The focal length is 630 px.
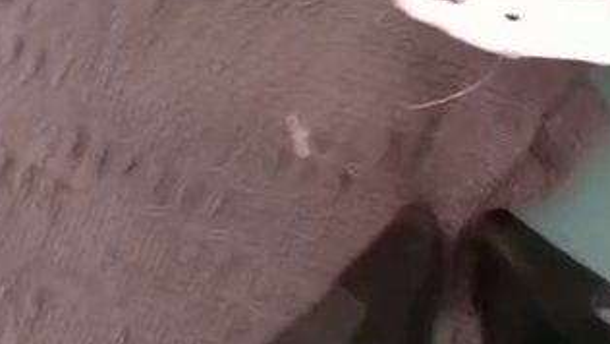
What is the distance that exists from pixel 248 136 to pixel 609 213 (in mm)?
61

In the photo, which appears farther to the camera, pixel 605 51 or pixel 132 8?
pixel 132 8

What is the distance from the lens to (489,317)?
0.09 metres

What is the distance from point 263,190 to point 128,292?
1.20 inches

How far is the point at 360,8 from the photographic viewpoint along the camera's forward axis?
104mm

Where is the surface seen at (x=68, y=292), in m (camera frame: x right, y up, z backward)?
(-0.041, -0.021, -0.119)

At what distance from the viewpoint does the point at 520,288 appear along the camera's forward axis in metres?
0.07

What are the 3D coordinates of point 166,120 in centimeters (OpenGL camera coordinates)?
(-2.3, 0.9, -11.3)

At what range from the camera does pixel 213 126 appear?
11.1cm

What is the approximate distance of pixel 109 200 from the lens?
0.383 ft

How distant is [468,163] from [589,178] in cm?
2.0

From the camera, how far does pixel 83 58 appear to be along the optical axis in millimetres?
117

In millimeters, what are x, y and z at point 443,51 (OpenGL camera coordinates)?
(23, 20, -101)

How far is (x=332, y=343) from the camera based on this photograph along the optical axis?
0.06 m

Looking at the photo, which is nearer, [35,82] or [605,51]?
[605,51]

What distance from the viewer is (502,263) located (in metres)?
0.08

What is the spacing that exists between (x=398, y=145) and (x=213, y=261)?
0.04 meters

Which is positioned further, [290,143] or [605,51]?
[290,143]

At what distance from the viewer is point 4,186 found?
12.1cm

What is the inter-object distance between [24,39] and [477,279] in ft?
0.30
